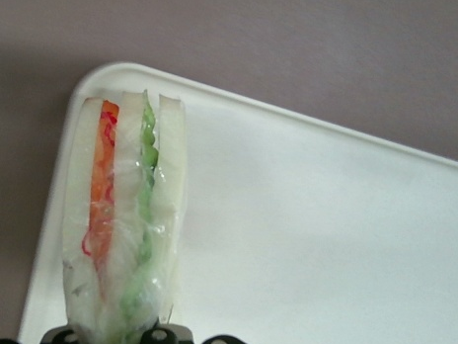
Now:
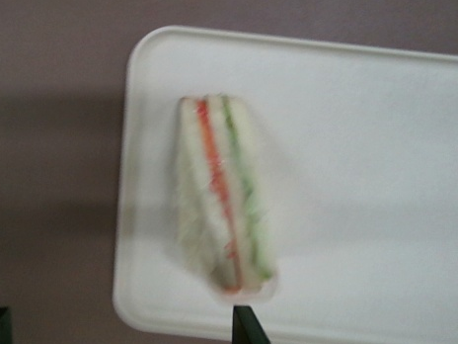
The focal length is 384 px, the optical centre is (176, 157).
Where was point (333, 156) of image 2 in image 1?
[297, 244]
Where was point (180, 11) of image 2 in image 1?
[149, 46]
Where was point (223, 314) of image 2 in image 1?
out of view
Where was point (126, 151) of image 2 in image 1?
[54, 204]
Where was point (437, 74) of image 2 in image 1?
[423, 173]
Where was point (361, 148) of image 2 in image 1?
[329, 240]
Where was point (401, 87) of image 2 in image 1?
[384, 180]
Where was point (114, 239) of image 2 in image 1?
[24, 304]
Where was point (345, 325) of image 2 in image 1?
out of view
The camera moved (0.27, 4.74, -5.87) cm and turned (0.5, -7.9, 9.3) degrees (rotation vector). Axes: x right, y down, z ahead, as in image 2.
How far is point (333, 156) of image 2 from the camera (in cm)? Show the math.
Match in image 1: (297, 244)
Lens distortion: small
With the camera's turn undone = (297, 244) rotated by (-0.5, 7.9, -9.3) degrees = (372, 226)
Parallax in y = 226 − 156 = 70 px
Pixels from centre = 226 − 157 = 69 px
Depth = (focal length × move down − pixels from centre × move ahead) ÷ parallax = (384 × 4.74 − 69 × (-5.87)) ÷ 70 = (1820.16 − (-405.03)) ÷ 70 = 2225.19 ÷ 70 = 31.8 cm
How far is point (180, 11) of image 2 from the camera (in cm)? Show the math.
Match in image 1: (149, 46)
Lens distortion: small
With the camera's turn undone = (149, 46) rotated by (-0.5, 7.9, -9.3) degrees = (185, 51)
Parallax in y = 51 − 11 = 40 px
Pixels from centre = 51 − 157 = -106 px
Depth = (focal length × move down − pixels from centre × move ahead) ÷ parallax = (384 × 4.74 − (-106) × (-5.87)) ÷ 40 = (1820.16 − 622.22) ÷ 40 = 1197.94 ÷ 40 = 29.9 cm
